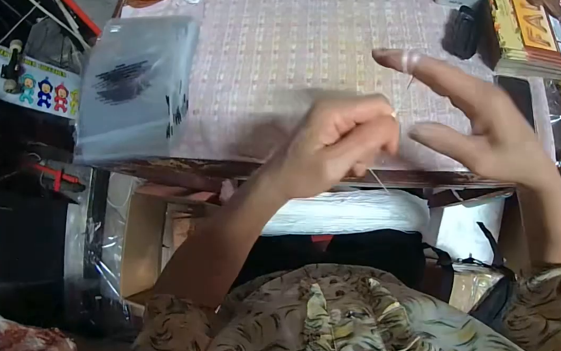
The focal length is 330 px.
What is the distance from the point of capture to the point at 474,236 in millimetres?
937

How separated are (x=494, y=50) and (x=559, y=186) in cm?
36.9

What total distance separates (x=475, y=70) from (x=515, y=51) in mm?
84

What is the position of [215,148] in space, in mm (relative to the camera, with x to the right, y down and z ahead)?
(-101, -41, 495)

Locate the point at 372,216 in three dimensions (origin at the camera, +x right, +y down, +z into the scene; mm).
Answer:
(173, 80, 602)

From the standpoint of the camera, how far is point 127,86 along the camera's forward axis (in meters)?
0.516

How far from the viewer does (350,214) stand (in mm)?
606

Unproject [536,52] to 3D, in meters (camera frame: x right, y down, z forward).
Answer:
(0.428, -0.192, 0.391)

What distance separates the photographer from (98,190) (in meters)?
1.175

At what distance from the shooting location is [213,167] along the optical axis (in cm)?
49.2

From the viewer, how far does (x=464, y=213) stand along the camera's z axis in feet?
3.098

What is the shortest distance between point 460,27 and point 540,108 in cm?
21.0

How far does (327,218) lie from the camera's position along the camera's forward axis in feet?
1.999

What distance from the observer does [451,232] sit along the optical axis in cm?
94.8

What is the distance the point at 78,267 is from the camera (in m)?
1.062

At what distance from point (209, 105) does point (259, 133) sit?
0.099 metres

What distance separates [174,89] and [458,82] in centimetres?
43.5
